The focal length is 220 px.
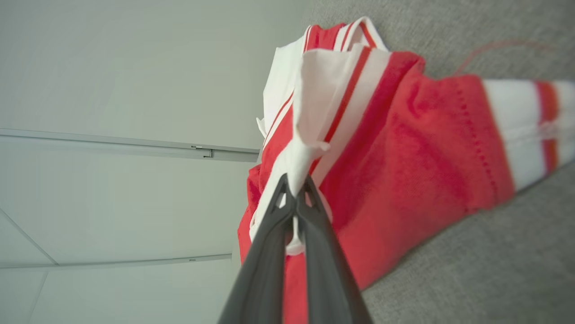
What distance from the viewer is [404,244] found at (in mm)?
98

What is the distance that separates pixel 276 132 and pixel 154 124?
57.5 centimetres

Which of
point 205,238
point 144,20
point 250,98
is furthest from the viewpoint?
point 205,238

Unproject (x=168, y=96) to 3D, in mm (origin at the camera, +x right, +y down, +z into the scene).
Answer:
(-325, -177, 594)

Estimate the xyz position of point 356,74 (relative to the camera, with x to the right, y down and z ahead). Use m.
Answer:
(0.029, -0.037, 0.095)

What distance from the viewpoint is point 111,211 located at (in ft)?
2.83

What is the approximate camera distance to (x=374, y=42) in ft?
0.40

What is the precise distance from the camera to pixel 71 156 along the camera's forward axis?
643mm

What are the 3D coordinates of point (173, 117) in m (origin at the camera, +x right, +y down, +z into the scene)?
(-0.340, -0.129, 0.651)

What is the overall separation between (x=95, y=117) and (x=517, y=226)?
79.8 centimetres

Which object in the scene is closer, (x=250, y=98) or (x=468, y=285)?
(x=468, y=285)

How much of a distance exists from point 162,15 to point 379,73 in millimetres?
545

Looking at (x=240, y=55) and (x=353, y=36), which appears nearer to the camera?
(x=353, y=36)

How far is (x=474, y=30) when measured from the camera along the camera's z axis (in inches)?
3.19

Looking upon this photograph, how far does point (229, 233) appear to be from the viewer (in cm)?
121.8

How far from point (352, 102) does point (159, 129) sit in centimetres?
71.0

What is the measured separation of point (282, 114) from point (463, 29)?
16.2 centimetres

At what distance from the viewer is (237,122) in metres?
0.72

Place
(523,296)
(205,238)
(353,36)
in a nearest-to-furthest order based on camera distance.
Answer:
(523,296), (353,36), (205,238)

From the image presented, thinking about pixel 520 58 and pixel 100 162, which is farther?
pixel 100 162

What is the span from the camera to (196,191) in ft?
2.96

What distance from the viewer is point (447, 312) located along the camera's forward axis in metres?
0.09
